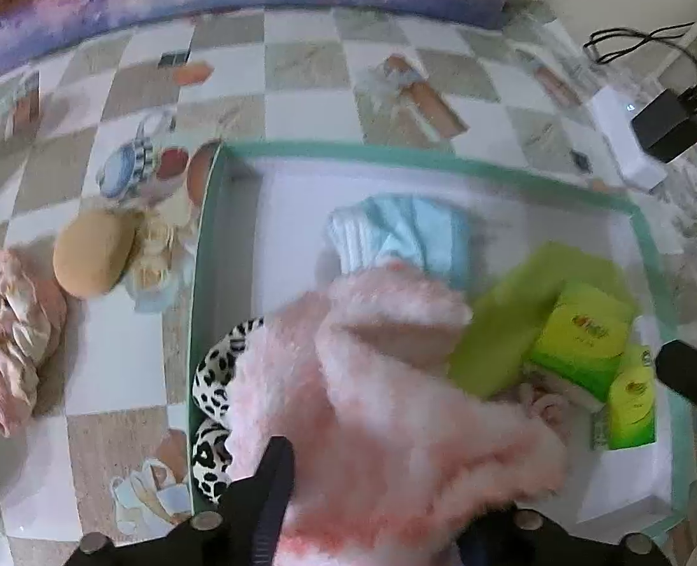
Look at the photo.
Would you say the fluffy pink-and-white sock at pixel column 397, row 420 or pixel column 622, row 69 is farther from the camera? pixel column 622, row 69
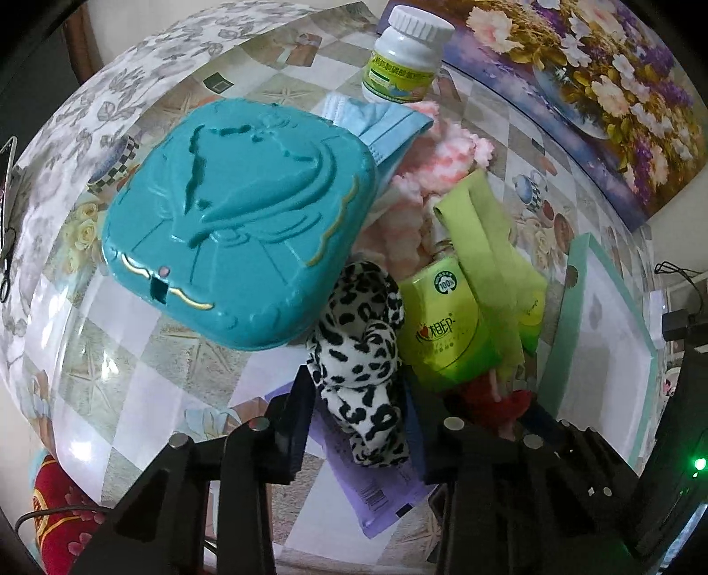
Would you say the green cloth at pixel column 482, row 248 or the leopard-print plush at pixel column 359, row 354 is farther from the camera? green cloth
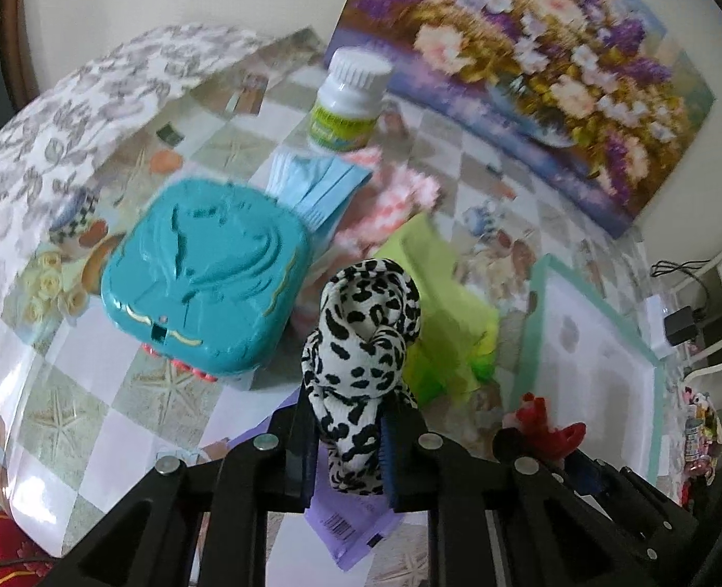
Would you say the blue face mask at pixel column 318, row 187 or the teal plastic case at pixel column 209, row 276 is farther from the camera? blue face mask
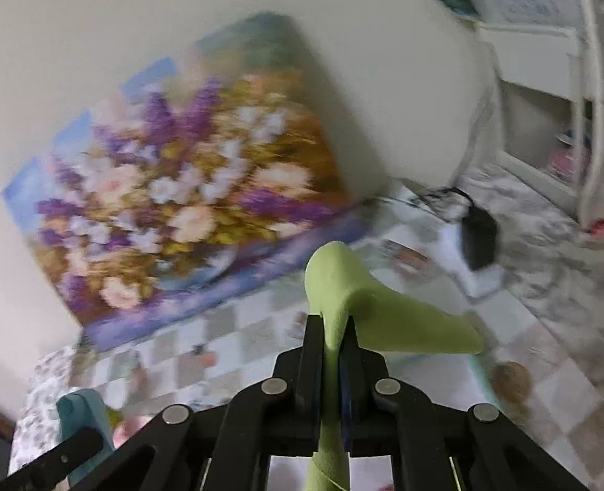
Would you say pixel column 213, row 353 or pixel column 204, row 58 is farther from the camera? pixel column 213, row 353
